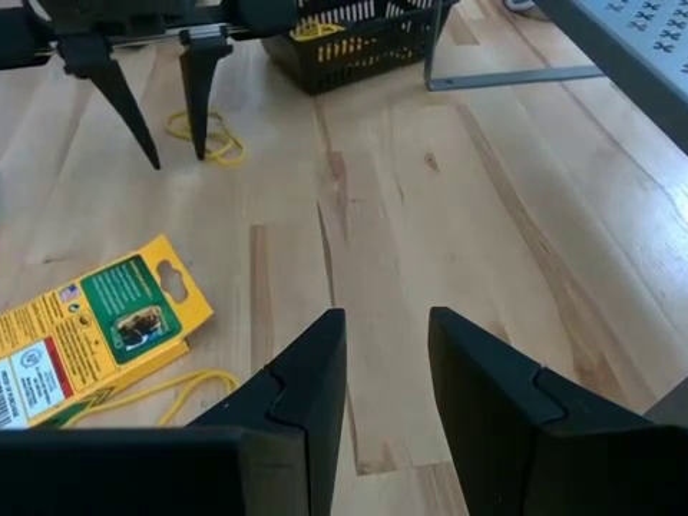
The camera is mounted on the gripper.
### Distance of the spot at x=145, y=113 from the lens? [centimetres] A rough figure will do. Reply in plain English.
37 centimeters from the camera.

### Does the camera see the spot at x=146, y=371 at a greater distance than the spot at x=531, y=250? Return a boolean.
false

### How far away does the spot at x=489, y=240 sit from the point where this was shot? [centimetres] A rough figure will do. Reply in plain English.
About 28 centimeters from the camera.

### Give the 3D distance separating the spot at x=531, y=250 and the spot at x=531, y=69. [centimetres] A rough figure will do. Reply in plain English.
Straight line: 22 centimeters.

### quick q: the spot at x=531, y=69 farther from cam than the spot at x=617, y=283? Return a boolean.
true

